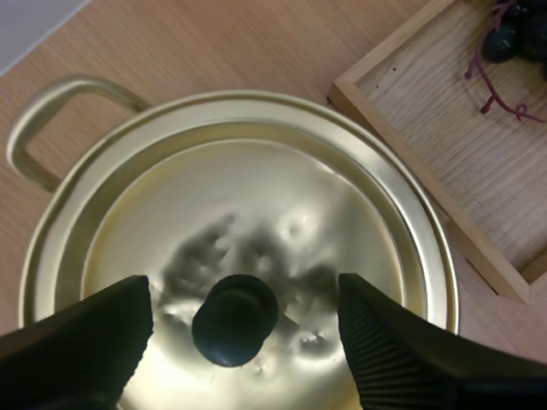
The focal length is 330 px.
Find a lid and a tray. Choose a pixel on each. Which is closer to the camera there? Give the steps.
Lid: at (217, 185), depth ~ 13.5 cm
Tray: at (479, 162), depth ~ 19.6 cm
Comparison: 13.5 < 19.6
Answer: lid
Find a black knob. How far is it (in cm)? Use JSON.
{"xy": [232, 324], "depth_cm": 9.8}
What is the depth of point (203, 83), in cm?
21.1
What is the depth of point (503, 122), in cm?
19.7
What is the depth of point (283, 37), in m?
0.211
